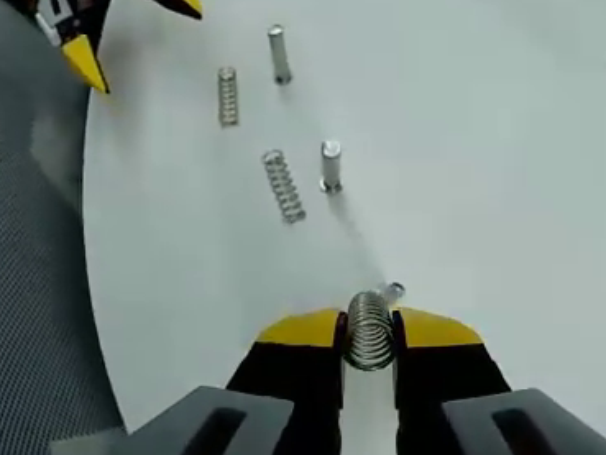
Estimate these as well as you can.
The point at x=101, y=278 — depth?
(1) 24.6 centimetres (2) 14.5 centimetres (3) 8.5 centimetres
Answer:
1
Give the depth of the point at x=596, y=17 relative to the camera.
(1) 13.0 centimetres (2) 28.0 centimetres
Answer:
2
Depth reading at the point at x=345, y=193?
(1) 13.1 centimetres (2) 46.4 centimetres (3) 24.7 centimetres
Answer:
3
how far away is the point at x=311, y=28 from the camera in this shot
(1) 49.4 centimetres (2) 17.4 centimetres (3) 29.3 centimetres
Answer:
3
